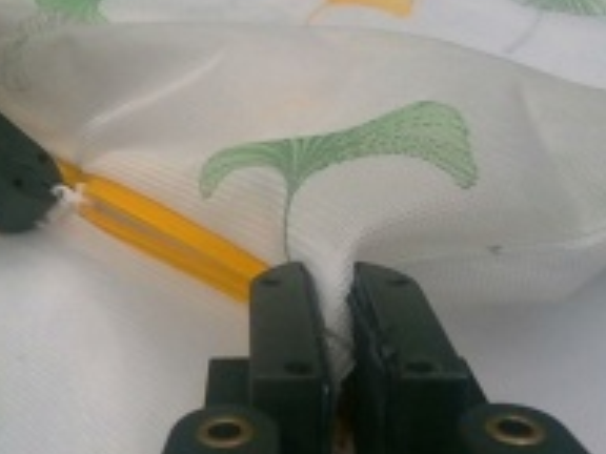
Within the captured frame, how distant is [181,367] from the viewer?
169mm

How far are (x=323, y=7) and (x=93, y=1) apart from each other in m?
0.101

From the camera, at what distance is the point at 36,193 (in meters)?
0.187

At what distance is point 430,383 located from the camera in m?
0.076

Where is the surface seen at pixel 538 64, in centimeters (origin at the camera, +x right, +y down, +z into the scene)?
(9.3, -6.4, 28.2)

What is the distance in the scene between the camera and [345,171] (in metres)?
0.146

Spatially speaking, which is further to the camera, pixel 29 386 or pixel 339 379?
pixel 29 386

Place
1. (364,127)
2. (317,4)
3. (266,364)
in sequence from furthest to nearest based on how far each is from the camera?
(317,4)
(364,127)
(266,364)

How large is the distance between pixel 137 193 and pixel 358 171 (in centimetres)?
6.3

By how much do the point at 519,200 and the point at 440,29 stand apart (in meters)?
0.161

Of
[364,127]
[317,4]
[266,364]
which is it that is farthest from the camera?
[317,4]

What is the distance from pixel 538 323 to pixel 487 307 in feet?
0.048

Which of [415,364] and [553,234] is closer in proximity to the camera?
[415,364]

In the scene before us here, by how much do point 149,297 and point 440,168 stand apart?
8.4cm

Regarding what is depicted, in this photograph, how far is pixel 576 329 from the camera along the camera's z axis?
0.644ft

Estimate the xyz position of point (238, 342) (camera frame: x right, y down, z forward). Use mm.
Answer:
(-16, 29, 171)

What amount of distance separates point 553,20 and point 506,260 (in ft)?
0.586

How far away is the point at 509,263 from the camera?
0.540ft

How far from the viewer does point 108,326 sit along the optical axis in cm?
17.8

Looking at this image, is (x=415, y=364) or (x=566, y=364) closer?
(x=415, y=364)

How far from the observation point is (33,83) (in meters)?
0.209

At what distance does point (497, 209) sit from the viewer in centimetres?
15.1

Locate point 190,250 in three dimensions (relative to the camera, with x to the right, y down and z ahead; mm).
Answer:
(-27, 6, 164)
